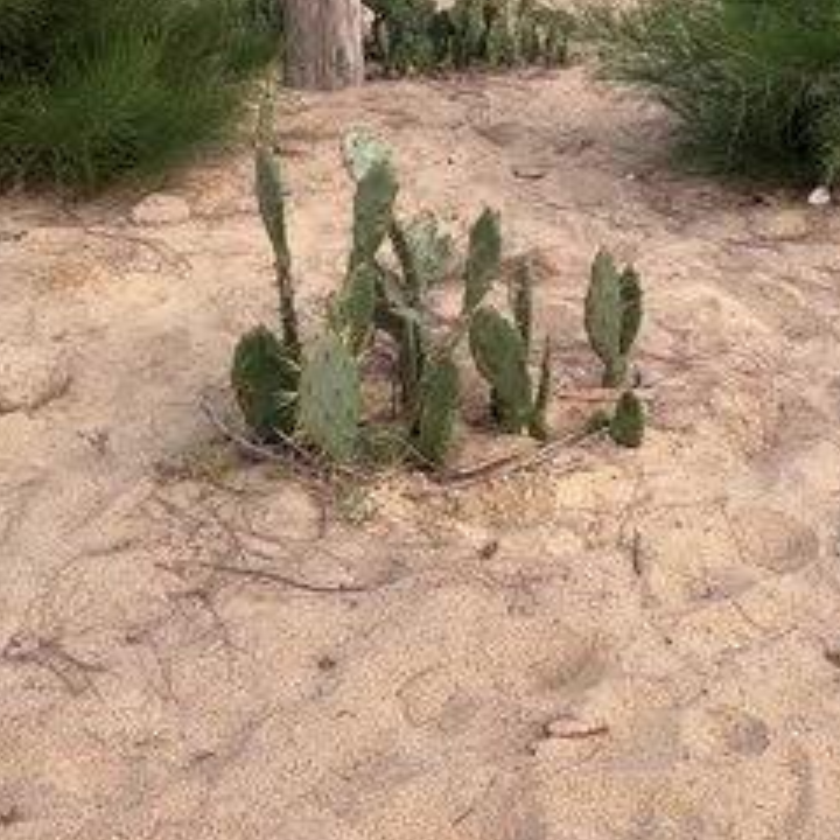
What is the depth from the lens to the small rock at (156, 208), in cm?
415.6
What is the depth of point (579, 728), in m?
2.230
